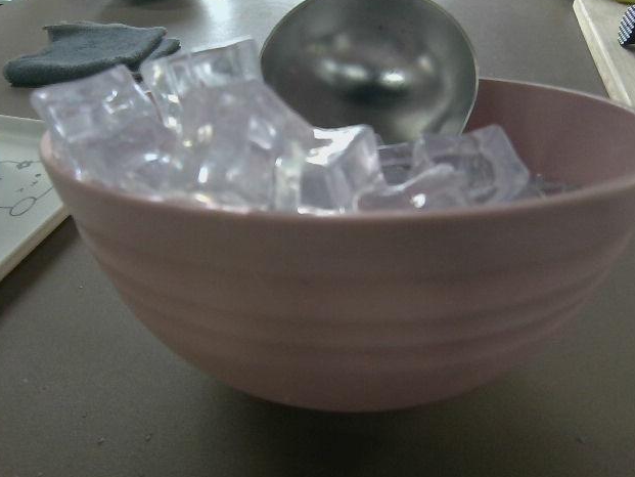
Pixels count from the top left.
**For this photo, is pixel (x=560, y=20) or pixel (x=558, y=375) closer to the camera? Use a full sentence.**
The nearer to the camera, of pixel (x=560, y=20) and pixel (x=558, y=375), is pixel (x=558, y=375).

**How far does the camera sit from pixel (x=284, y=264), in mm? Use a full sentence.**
The camera's distance to pixel (x=284, y=264) comes out to 101 mm.

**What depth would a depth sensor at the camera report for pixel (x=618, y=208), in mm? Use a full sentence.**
The z-distance from the camera to pixel (x=618, y=208) is 109 mm.

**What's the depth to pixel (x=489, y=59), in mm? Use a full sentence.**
Pixel (x=489, y=59) is at a depth of 447 mm.

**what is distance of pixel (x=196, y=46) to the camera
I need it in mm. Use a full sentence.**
The estimated depth of pixel (x=196, y=46) from the camera is 492 mm.

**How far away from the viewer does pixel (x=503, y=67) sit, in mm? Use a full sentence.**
In camera coordinates, pixel (x=503, y=67) has a depth of 434 mm.

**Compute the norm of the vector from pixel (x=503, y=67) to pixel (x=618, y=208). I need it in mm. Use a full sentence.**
The actual distance between pixel (x=503, y=67) and pixel (x=618, y=208) is close to 372 mm.

